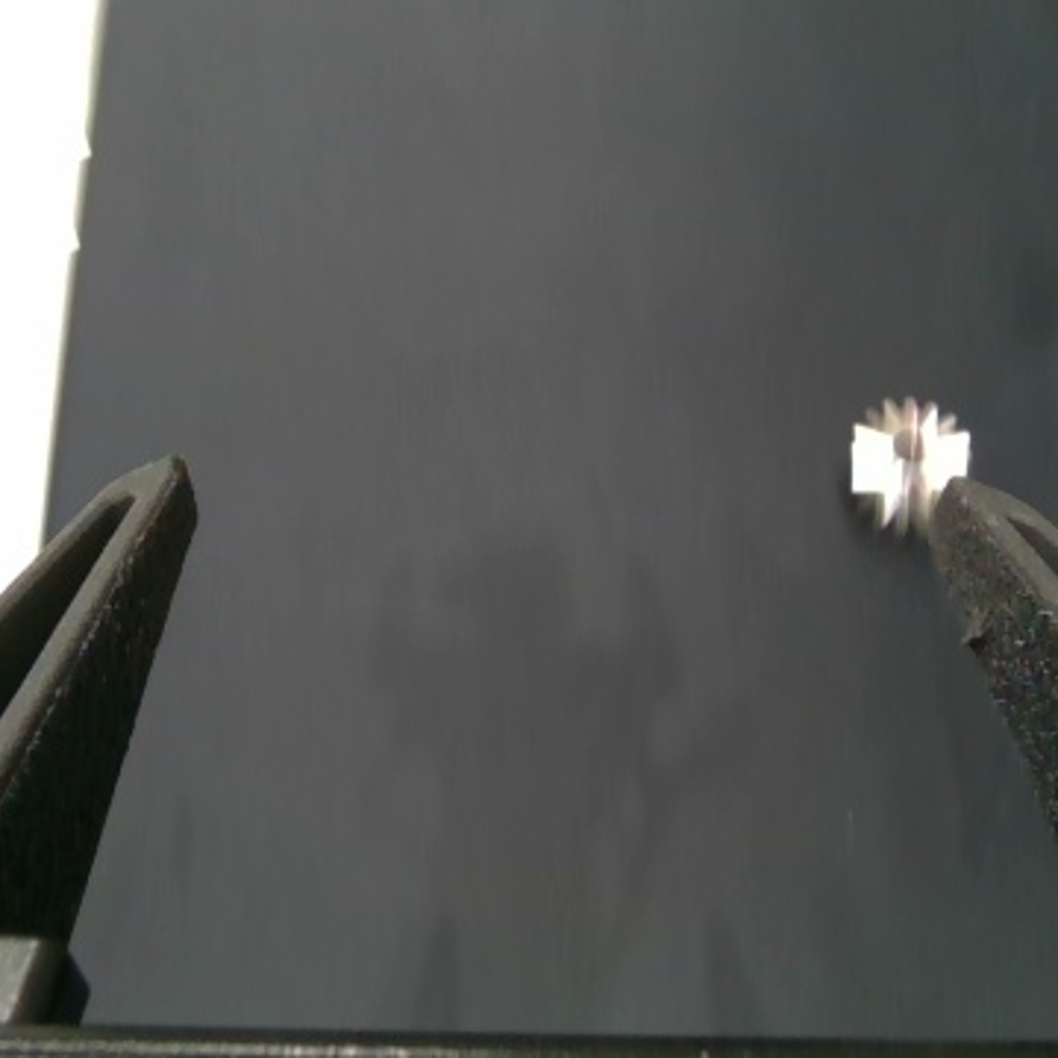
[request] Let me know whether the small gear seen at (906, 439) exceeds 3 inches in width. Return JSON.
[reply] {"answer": false}
